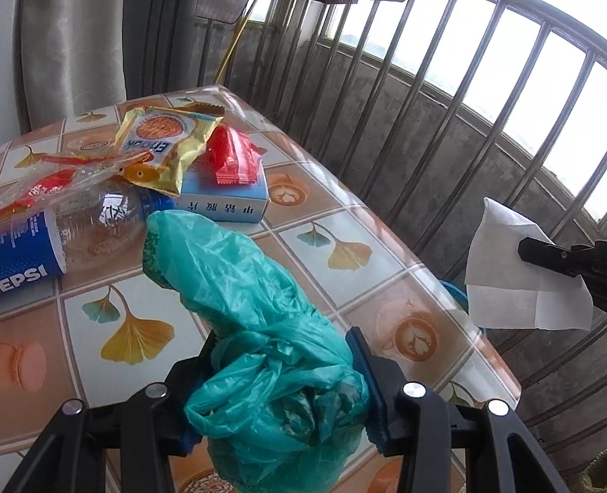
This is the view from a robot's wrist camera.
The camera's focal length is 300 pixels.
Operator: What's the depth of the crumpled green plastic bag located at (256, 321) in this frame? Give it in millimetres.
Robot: 87
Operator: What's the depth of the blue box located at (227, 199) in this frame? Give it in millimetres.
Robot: 248
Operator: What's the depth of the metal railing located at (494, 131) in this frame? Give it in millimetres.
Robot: 636
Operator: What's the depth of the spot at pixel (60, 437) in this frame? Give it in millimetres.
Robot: 43
